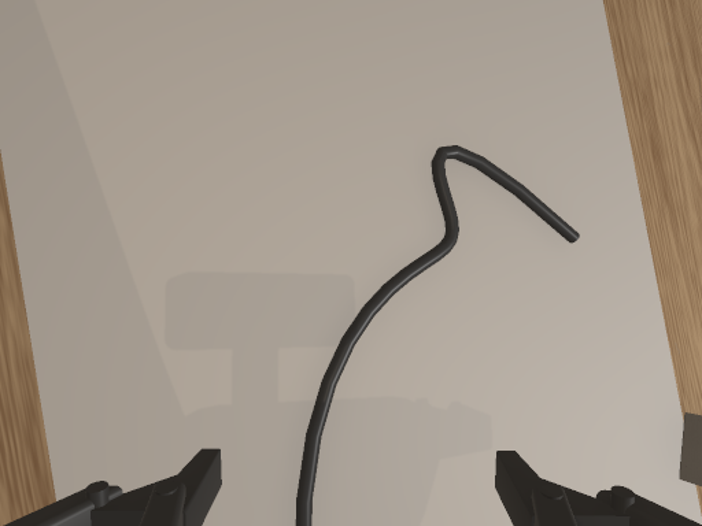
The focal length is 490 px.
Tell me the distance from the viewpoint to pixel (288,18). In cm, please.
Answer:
21.3
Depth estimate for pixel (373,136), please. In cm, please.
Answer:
22.3
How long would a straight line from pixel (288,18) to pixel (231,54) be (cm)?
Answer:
3.2
